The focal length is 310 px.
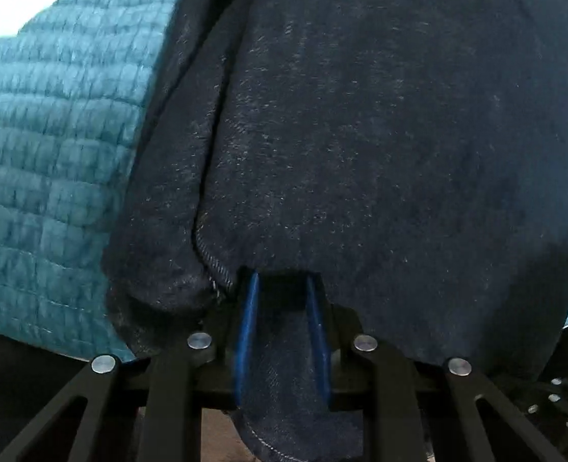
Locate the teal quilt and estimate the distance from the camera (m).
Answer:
(52, 156), 0.110 m

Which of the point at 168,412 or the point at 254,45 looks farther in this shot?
the point at 254,45

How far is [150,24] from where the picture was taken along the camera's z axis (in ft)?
0.387

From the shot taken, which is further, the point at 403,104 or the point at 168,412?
the point at 403,104

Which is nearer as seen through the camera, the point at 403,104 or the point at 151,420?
the point at 151,420

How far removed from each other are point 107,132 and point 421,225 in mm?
152

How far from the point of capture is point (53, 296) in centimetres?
11.2

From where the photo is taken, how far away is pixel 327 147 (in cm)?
12.5

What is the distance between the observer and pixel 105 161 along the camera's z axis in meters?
0.116

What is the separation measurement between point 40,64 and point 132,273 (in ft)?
0.387

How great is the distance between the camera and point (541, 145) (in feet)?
0.502

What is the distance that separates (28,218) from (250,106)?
0.112m

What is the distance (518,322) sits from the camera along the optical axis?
0.524 feet

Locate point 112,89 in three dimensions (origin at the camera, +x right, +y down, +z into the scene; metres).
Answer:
(-0.078, -0.062, 0.116)

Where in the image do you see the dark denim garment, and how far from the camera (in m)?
(383, 105), 0.128 m

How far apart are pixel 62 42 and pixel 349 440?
269mm

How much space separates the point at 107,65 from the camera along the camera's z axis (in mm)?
115

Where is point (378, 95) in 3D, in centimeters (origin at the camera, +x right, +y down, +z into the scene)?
(4.2, -6.0, 12.7)

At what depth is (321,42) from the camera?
0.375 feet
